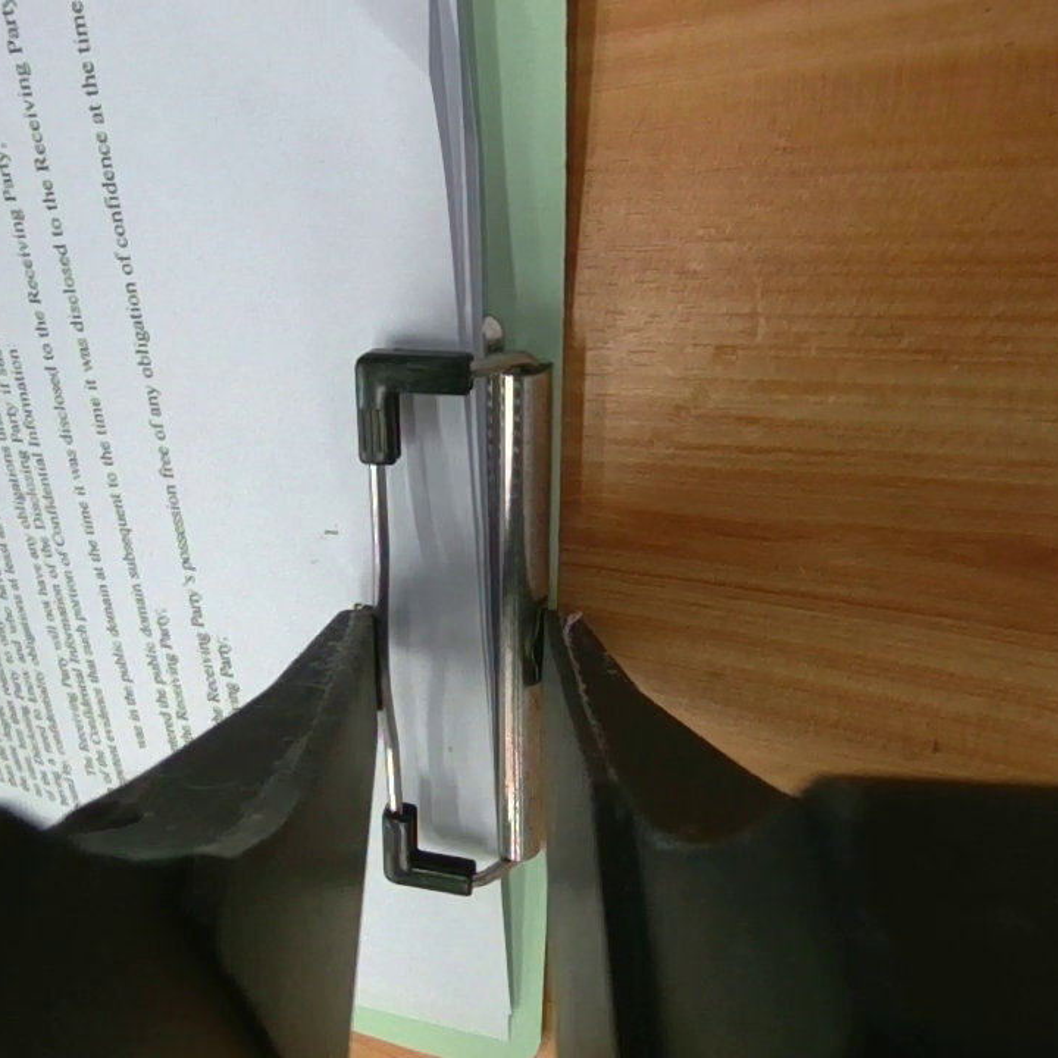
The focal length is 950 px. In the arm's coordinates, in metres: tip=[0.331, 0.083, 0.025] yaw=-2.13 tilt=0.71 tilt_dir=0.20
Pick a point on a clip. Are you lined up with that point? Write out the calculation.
Clip: pixel (463, 629)
Where the gripper would land if it went straight down: (458, 627)
Gap right in the picture ≈ 0.001 m
Gap up in the picture ≈ -0.001 m
Picture right, in the arm's axes = (cos(yaw), sin(yaw)) = (cos(-2.13), sin(-2.13)) = (-0.531, -0.848)
Picture up, in the arm's axes = (-sin(yaw), cos(yaw)) = (0.848, -0.531)
Move = gap right * picture right + gap up * picture up = 0.001 * (-0.531, -0.848) + (-0.001) * (0.848, -0.531) = (-0.001, 0.000) m
New position = tip + move = (0.331, 0.083) + (-0.001, 0.000) = (0.330, 0.083) m
Distance to move = sqrt((-0.001)^2 + 0.000^2) = 0.001 m
Lined up (within 0.02 m)? 0.001 < 0.02, so yes
